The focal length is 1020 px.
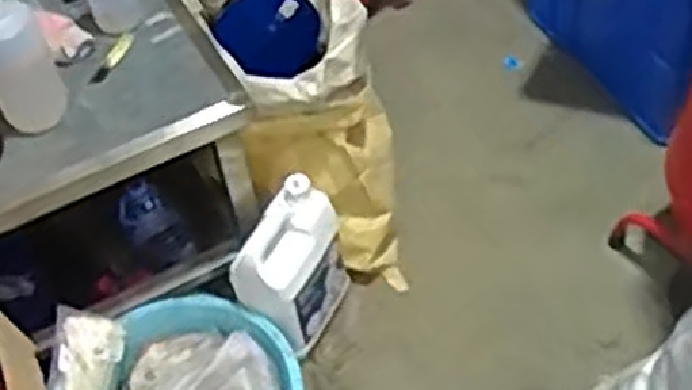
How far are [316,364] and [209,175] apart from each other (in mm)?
352

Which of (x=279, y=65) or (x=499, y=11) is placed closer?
(x=279, y=65)

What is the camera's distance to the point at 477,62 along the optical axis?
208.3cm

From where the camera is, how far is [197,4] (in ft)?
5.498

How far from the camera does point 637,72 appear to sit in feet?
6.167

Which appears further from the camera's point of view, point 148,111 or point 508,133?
point 508,133

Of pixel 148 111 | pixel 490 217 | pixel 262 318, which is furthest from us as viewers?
pixel 490 217

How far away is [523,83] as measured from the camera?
2056 mm

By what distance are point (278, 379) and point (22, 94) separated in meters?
0.553

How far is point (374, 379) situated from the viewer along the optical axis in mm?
1661

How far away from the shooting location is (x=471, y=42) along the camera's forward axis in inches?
83.73

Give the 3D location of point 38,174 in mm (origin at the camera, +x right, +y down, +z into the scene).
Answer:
(-408, -28, 1368)

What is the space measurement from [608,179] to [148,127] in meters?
0.838

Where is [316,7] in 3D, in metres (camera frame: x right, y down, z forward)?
(-0.048, -0.300, 1.631)

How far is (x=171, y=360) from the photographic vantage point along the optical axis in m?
1.570

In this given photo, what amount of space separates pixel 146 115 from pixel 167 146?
0.086 metres

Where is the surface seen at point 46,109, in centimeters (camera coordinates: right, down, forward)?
(-44.2, -12.7, 151.8)

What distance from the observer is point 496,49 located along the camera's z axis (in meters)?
2.108

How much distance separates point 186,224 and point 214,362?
12.02 inches

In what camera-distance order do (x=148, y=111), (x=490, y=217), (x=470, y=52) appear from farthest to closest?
(x=470, y=52) > (x=490, y=217) > (x=148, y=111)

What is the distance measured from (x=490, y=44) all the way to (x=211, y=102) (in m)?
0.859

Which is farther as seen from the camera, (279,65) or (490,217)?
(490,217)

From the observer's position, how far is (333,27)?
1552 millimetres
